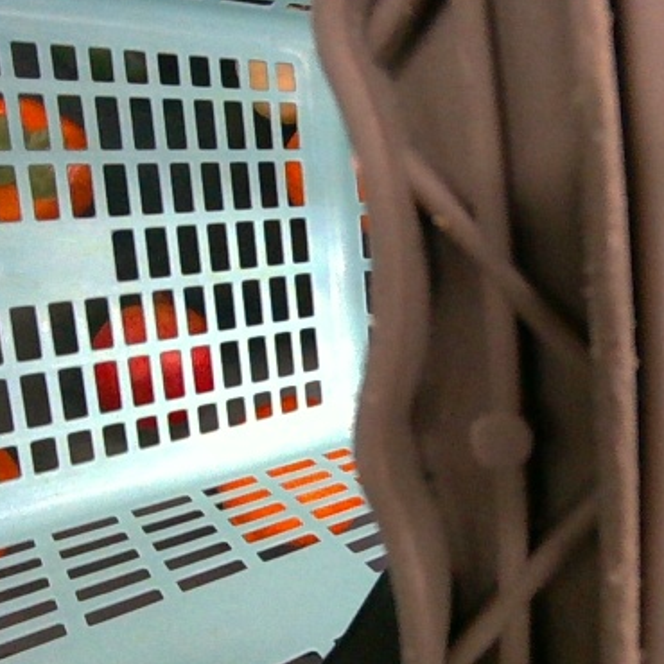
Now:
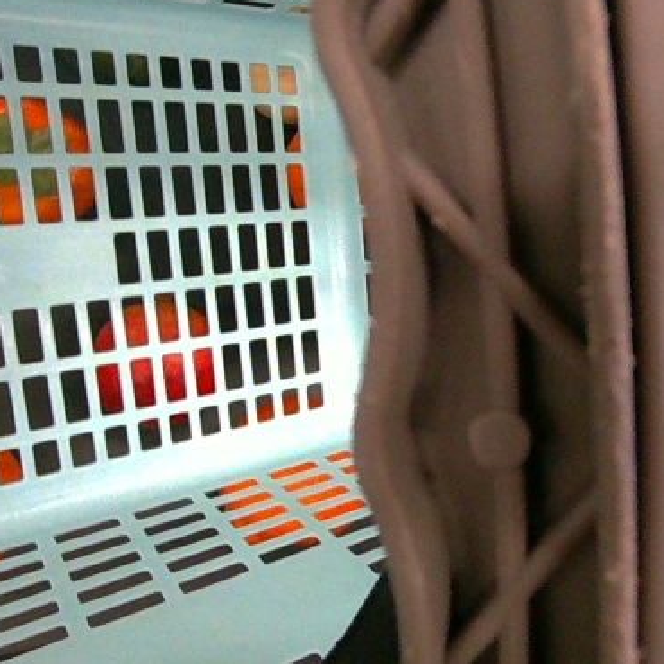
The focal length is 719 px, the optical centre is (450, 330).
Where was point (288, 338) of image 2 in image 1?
[286, 335]
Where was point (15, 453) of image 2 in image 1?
[12, 450]
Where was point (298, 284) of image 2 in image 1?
[297, 282]
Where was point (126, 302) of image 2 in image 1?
[124, 299]
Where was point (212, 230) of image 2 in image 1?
[210, 227]
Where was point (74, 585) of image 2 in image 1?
[72, 583]
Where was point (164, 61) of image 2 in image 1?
[162, 58]
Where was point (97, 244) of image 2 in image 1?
[95, 242]
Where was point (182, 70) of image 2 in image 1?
[180, 67]
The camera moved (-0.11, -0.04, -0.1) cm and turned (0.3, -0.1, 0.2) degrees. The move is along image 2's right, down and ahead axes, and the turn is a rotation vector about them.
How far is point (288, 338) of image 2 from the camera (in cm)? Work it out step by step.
In image 1: (286, 335)
Lens distortion: small
With the camera's turn undone = (286, 335) rotated by (-0.3, 0.1, -0.2) degrees = (287, 339)
Shift in x = 287 − 288 = -1 px, too small to triangulate
Depth by eye ≈ 30.3 cm
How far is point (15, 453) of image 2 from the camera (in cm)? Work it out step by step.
In image 1: (12, 450)
Lens distortion: small
With the camera's turn undone = (12, 450) rotated by (-0.3, 0.1, -0.2) degrees = (14, 455)
Shift in y = 455 − 453 = 2 px, too small to triangulate
Depth by eye ≈ 27.6 cm
